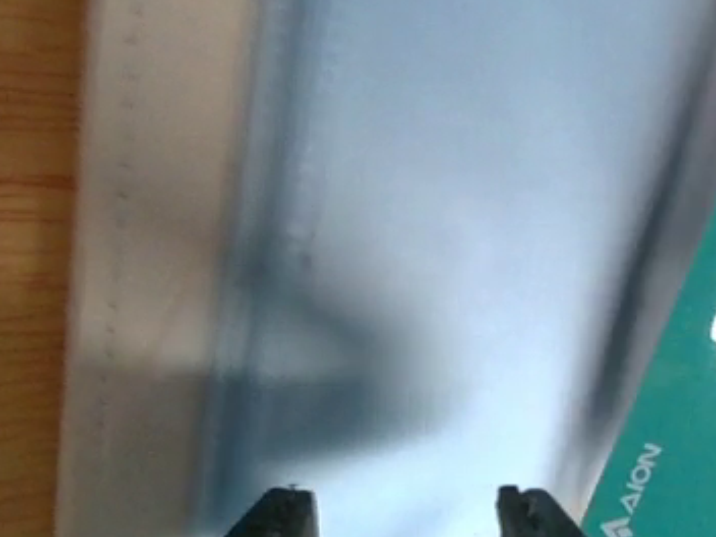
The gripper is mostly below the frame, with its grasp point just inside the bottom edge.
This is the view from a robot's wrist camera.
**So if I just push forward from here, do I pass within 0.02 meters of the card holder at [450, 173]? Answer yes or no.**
No

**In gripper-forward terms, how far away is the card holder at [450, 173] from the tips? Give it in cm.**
In the gripper's forward direction, the gap from the tips to the card holder at [450, 173] measures 2.1 centimeters.

